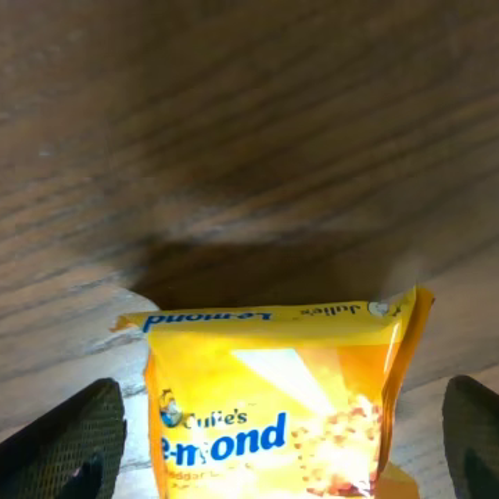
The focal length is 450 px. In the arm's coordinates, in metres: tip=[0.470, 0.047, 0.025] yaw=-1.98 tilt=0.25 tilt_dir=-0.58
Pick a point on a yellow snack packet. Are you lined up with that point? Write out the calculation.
Yellow snack packet: at (275, 402)
Where the gripper would land: (275, 392)
Offset right in the picture ≈ 0.000 m
Offset up in the picture ≈ -0.002 m
Picture right, in the arm's axes = (cos(yaw), sin(yaw)) = (cos(-1.98), sin(-1.98)) = (-0.398, -0.917)
Picture up, in the arm's axes = (-sin(yaw), cos(yaw)) = (0.917, -0.398)
Move = offset right · picture right + offset up · picture up = 0.000 · (-0.398, -0.917) + (-0.002) · (0.917, -0.398) = (-0.002, 0.001) m
Goal = tip + move = (0.470, 0.047) + (-0.002, 0.001) = (0.468, 0.048) m
Distance to move = √((-0.002)² + 0.001²) = 0.002 m
Lined up (within 0.02 m)? 0.002 < 0.02, so yes
